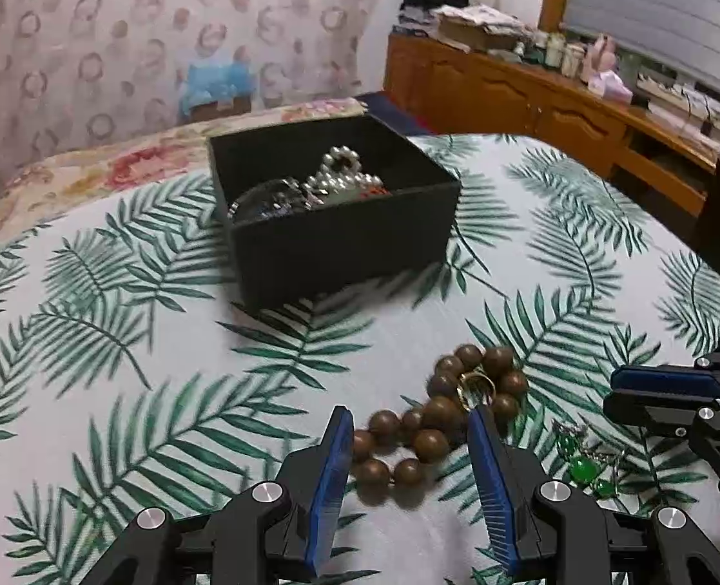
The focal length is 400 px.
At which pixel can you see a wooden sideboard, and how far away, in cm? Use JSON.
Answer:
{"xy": [542, 93], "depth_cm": 125.3}

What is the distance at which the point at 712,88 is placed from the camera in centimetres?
93.0

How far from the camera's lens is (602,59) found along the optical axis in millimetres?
1148

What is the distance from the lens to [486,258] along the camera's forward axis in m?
0.26

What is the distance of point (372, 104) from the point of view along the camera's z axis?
54.40 inches

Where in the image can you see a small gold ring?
(474, 386)

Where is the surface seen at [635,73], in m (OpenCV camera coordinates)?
(1.073, -0.932, 1.140)

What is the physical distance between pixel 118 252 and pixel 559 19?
2104 mm

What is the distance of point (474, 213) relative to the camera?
296mm

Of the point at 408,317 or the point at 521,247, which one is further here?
the point at 521,247

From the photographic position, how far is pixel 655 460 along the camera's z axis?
0.14 metres

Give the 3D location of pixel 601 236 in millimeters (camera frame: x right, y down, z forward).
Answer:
(203, -51, 291)

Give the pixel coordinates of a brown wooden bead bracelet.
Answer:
[439, 421]

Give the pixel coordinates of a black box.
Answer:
(336, 202)

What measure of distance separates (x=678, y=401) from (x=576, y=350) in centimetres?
7.7

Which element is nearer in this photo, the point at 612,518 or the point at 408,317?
the point at 612,518

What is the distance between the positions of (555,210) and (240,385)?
289 mm

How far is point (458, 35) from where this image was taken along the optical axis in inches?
60.41

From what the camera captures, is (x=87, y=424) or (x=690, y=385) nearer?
(x=690, y=385)

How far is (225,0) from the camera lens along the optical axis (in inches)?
58.29

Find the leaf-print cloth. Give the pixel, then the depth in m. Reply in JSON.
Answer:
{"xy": [155, 395], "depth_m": 0.169}

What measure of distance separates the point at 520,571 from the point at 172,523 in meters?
0.07
